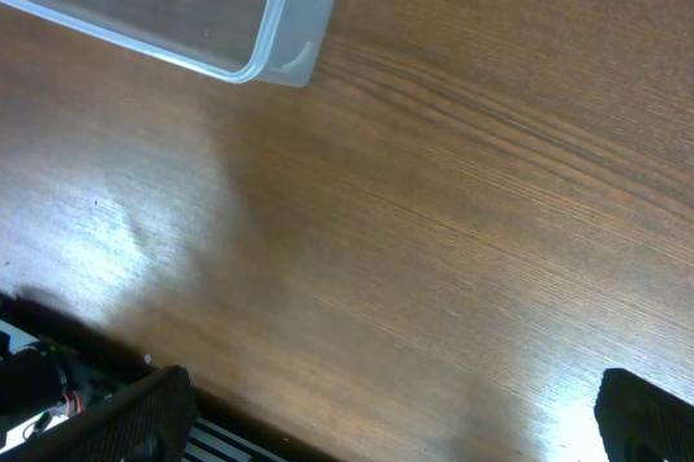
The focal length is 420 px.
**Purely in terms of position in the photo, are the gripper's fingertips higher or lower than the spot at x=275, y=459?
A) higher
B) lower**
A) higher

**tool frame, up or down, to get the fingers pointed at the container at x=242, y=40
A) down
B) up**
B) up

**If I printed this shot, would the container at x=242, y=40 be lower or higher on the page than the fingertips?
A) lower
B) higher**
B) higher

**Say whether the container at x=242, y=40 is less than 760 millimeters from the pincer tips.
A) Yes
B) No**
A) Yes

